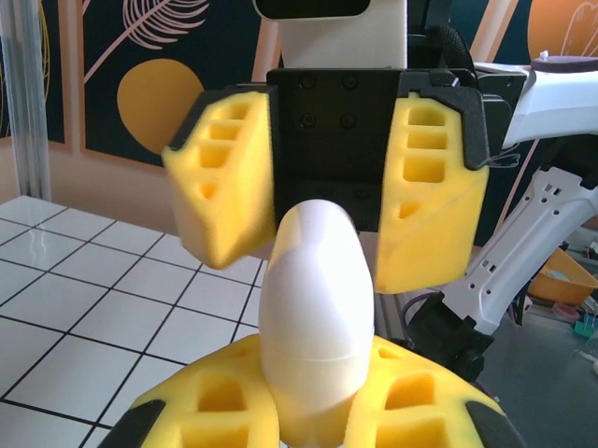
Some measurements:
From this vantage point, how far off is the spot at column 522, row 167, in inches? It's 26.7 in away.
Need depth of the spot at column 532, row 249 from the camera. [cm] About 39.8 cm from the camera.
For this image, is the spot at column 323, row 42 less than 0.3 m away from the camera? yes
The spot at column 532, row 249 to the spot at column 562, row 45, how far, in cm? approx 41.7 cm
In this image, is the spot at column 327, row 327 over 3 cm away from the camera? yes
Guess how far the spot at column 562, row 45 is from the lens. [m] Its depth is about 0.597 m.
